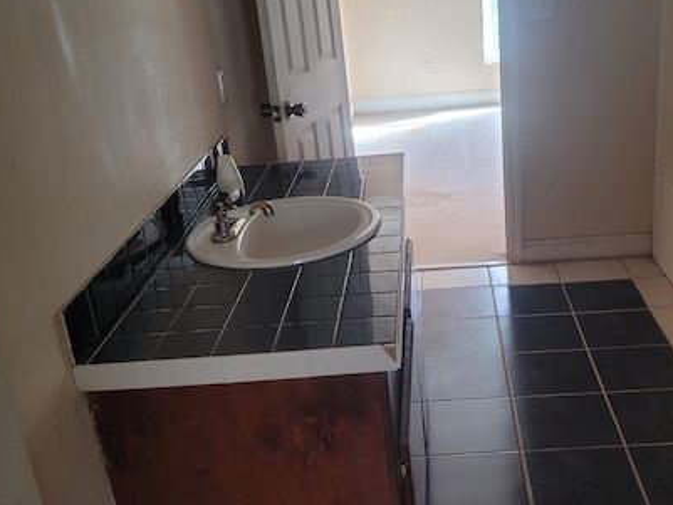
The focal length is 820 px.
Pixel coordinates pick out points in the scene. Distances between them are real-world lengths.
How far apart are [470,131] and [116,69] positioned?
4.77 metres

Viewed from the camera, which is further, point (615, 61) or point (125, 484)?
point (615, 61)

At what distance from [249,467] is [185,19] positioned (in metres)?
1.22

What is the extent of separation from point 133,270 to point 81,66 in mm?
420

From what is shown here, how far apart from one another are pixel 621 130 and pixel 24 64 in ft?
8.49

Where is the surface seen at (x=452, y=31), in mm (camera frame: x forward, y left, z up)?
(6910, -982, 1877)

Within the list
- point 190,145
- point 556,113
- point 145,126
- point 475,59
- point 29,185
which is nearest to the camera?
point 29,185

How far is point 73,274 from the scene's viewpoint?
1.46 metres

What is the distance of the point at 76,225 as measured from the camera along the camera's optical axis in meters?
1.48

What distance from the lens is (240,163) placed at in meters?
2.71

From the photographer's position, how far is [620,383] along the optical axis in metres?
2.56

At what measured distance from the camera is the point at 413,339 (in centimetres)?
184

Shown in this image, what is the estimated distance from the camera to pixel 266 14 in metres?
2.51

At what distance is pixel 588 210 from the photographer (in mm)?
3464

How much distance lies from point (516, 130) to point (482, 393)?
1259 mm

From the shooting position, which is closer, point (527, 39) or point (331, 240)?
point (331, 240)

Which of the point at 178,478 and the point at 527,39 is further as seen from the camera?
the point at 527,39

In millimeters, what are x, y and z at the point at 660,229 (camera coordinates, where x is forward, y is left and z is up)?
(3355, -1360, 99)

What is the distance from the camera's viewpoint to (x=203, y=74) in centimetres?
230

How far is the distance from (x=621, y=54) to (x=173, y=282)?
225cm

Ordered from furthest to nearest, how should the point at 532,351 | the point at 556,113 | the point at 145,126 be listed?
the point at 556,113 > the point at 532,351 > the point at 145,126

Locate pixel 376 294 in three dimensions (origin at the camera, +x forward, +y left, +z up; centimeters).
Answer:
(155, -8, -8)

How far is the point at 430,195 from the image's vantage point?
185 inches
